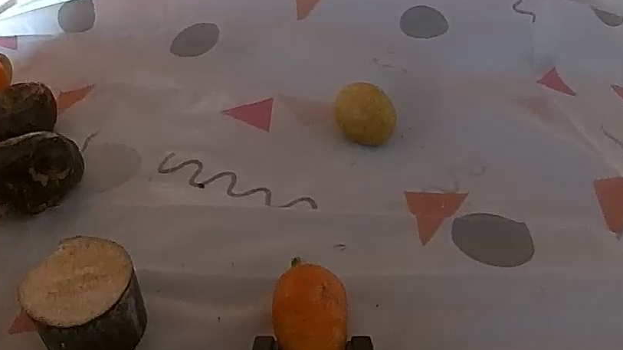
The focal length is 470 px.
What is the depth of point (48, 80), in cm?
24.1
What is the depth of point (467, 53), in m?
0.254
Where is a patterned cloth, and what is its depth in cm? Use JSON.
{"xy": [599, 246], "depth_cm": 15.8}
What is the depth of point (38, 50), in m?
0.267
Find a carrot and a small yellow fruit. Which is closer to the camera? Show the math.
Carrot: at (310, 298), depth ~ 12.4 cm
Small yellow fruit: at (365, 114), depth ~ 19.0 cm
Compare the depths: 12.4 < 19.0
Closer to the camera: carrot
